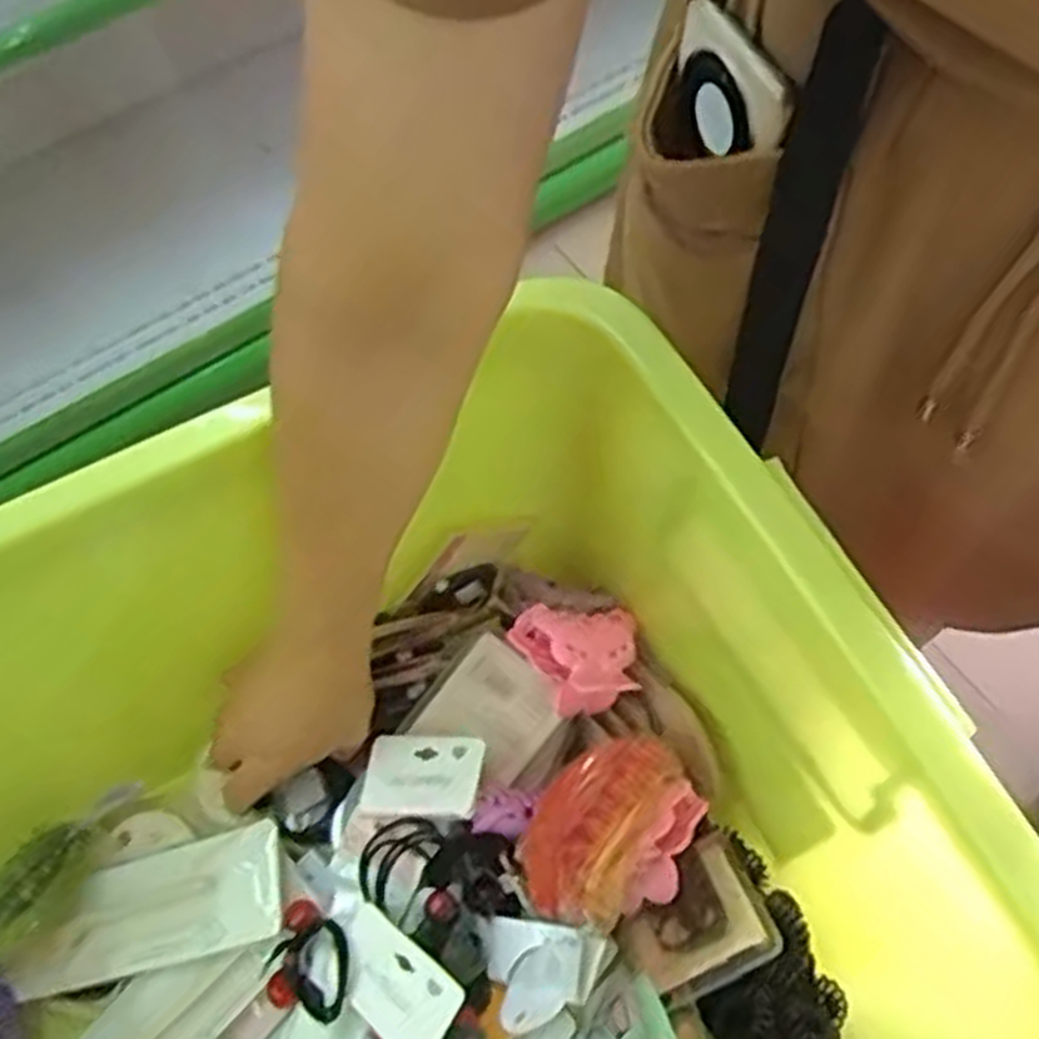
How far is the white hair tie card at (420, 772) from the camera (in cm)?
51.8
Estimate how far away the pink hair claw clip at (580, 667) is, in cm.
54.3
